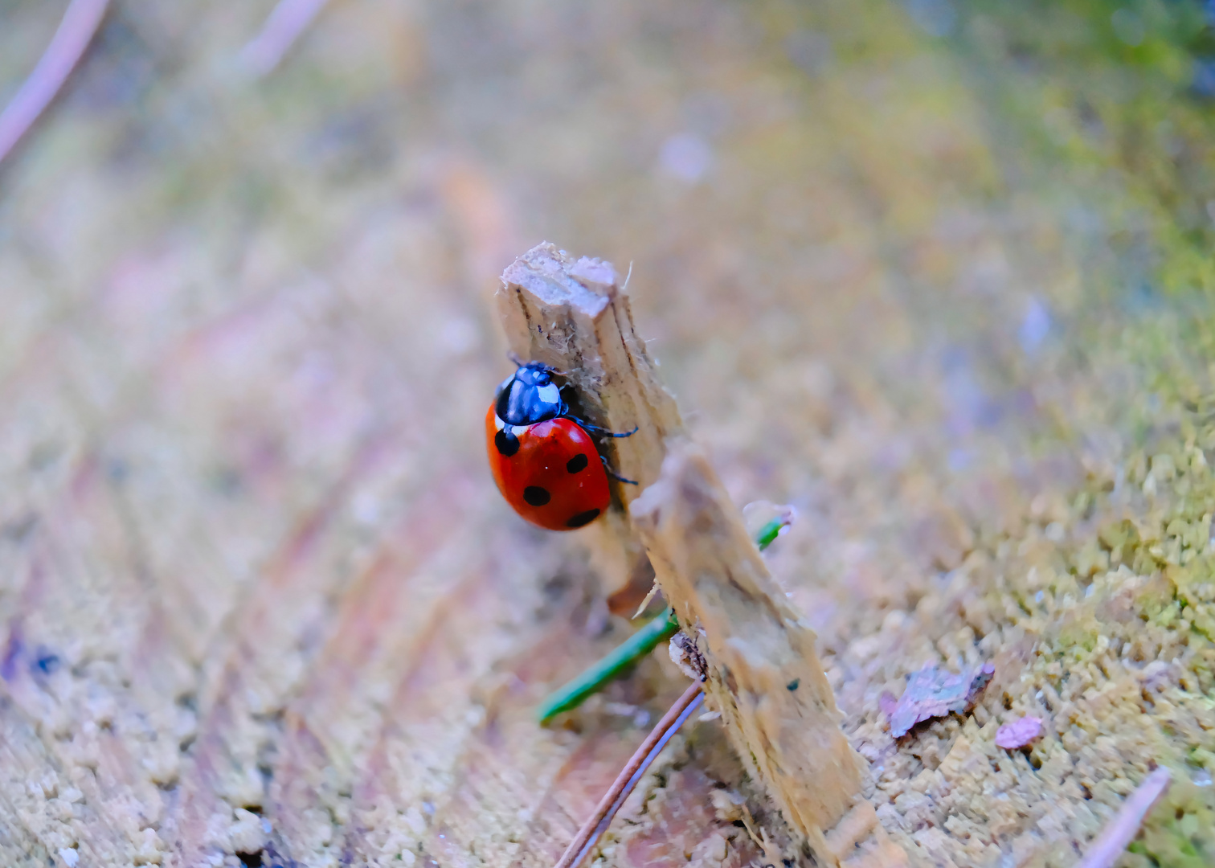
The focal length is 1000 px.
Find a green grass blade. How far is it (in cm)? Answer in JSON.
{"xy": [629, 649], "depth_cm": 4.4}
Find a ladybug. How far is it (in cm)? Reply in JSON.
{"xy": [546, 452], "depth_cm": 4.5}
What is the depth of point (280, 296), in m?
0.062
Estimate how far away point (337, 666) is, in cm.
4.5
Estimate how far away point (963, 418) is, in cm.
5.1
